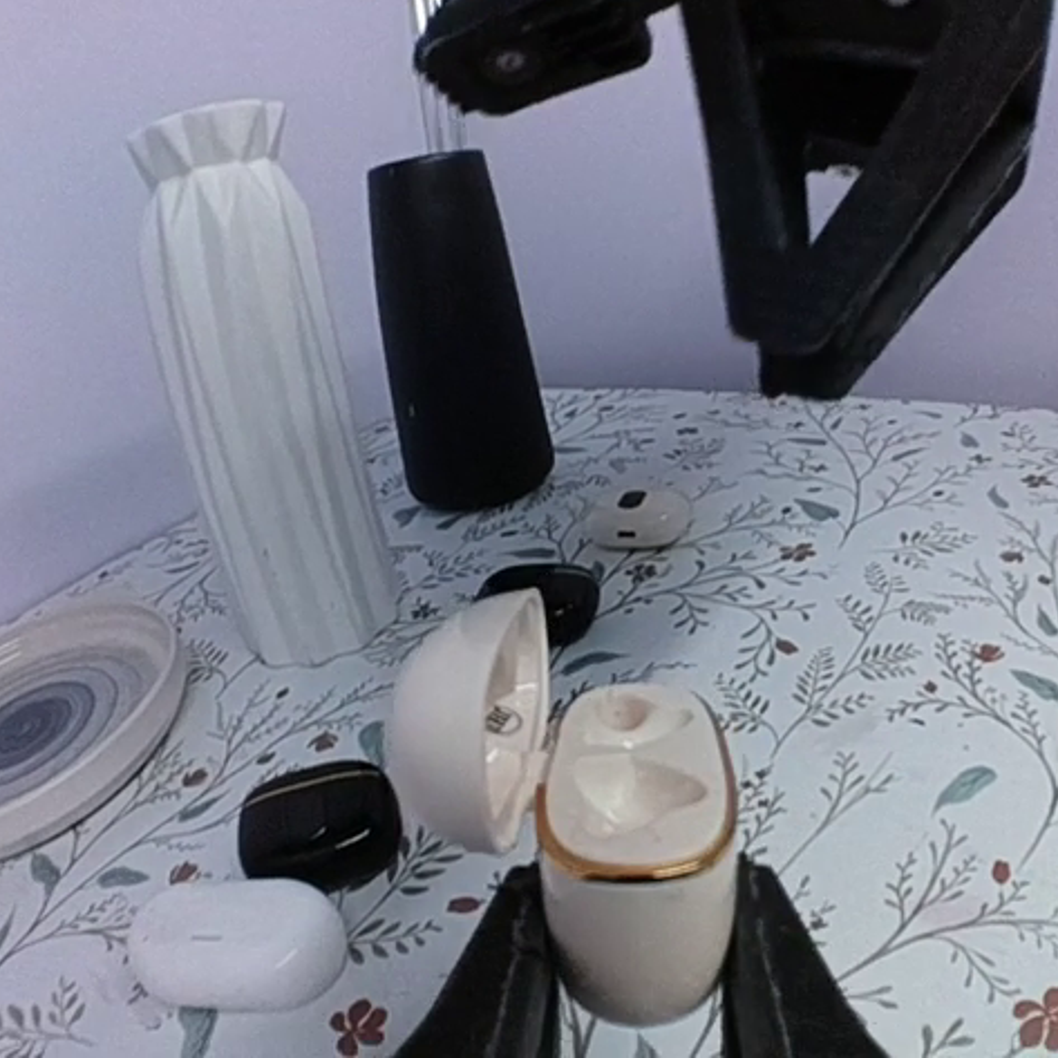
Operator: If the two objects switched spots, which would shift left in the camera's view, the black cylinder at pixel (473, 430) or the white vase?
a: the black cylinder
b: the white vase
Robot: a: the black cylinder
Operator: In 'the black cylinder at pixel (473, 430) is ___ the camera than the white vase', which phrase, farther from or closer to, would make the sentence right?
a: closer to
b: farther from
Robot: b: farther from
Operator: If objects are stored in an array ordered by image column, with index 0 at the left, which gets index 0: the black cylinder at pixel (473, 430) or the white vase?
a: the white vase
b: the black cylinder
Robot: a: the white vase
Operator: With +z pointing forward from the camera, does the black cylinder at pixel (473, 430) have the lesser z coordinate compared with the white vase?
a: no
b: yes
Robot: a: no
